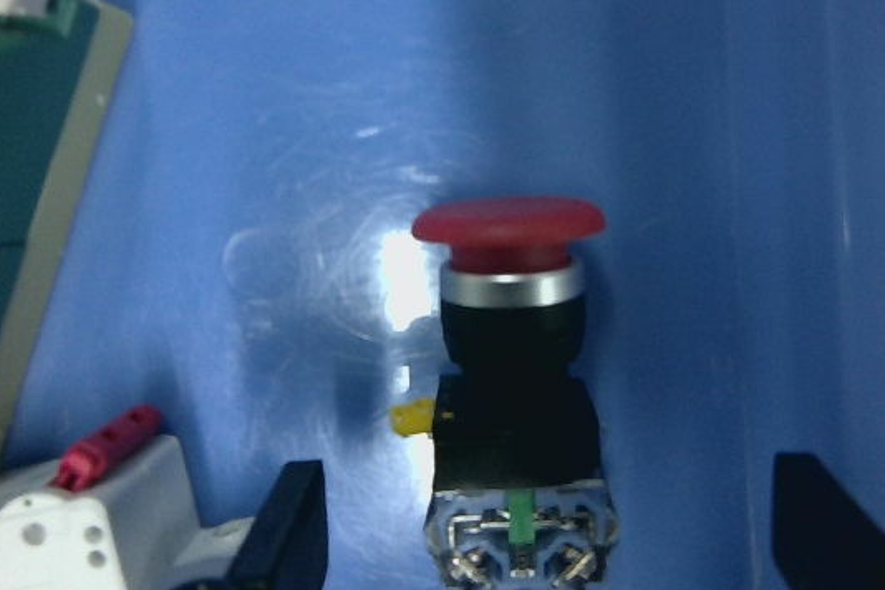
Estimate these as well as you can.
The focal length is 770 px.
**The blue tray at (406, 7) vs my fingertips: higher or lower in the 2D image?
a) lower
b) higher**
b) higher

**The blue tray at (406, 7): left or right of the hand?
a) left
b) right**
a) left

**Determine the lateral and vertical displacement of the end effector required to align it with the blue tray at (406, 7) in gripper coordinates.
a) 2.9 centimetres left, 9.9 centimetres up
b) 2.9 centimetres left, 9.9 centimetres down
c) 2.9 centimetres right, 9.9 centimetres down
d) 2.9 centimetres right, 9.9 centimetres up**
a) 2.9 centimetres left, 9.9 centimetres up

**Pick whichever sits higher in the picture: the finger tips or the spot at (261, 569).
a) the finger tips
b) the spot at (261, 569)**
a) the finger tips

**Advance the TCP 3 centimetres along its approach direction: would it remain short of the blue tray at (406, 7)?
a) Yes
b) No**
b) No

